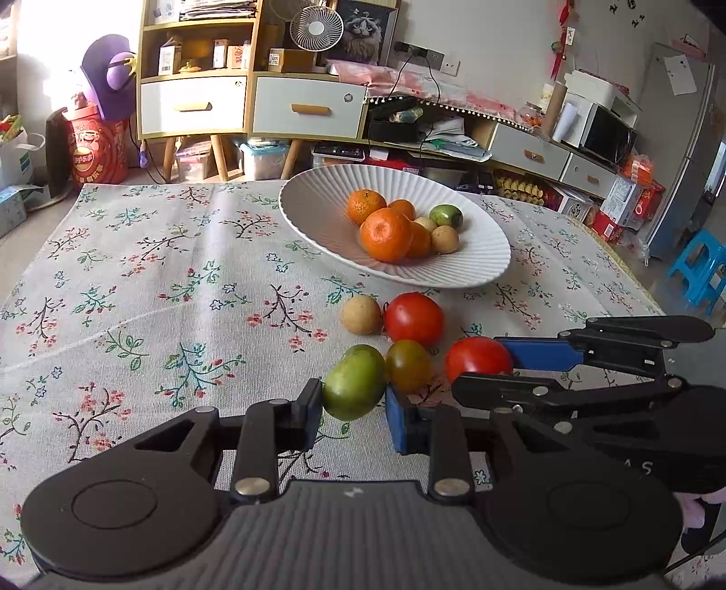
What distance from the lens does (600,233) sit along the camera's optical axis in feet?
4.914

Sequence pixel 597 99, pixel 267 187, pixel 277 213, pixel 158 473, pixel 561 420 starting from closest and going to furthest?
pixel 158 473 → pixel 561 420 → pixel 277 213 → pixel 267 187 → pixel 597 99

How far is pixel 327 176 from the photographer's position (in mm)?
323

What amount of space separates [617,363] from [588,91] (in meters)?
1.679

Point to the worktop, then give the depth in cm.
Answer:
(159, 282), 22.3 cm

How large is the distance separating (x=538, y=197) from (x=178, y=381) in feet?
5.449

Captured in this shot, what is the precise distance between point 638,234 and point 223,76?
7.451ft

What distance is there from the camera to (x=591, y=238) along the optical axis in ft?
1.542

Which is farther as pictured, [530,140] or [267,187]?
[530,140]

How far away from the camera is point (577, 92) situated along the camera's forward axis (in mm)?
1085

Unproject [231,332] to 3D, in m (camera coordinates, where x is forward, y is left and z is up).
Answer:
(0.205, 0.077, -0.014)

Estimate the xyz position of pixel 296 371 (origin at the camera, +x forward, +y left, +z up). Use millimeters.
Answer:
(198, 33, -36)

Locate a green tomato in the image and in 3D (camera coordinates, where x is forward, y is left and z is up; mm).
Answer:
(354, 382), at (143, -1, -31)

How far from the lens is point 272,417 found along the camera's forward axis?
93 millimetres

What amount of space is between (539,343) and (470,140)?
124.2 centimetres

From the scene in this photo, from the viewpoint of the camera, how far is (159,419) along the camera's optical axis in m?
0.154

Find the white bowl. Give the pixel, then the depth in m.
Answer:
[317,218], 0.281 m

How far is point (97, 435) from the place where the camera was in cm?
13.6

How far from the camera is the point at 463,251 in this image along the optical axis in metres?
0.290

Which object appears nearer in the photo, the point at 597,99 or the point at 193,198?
the point at 193,198
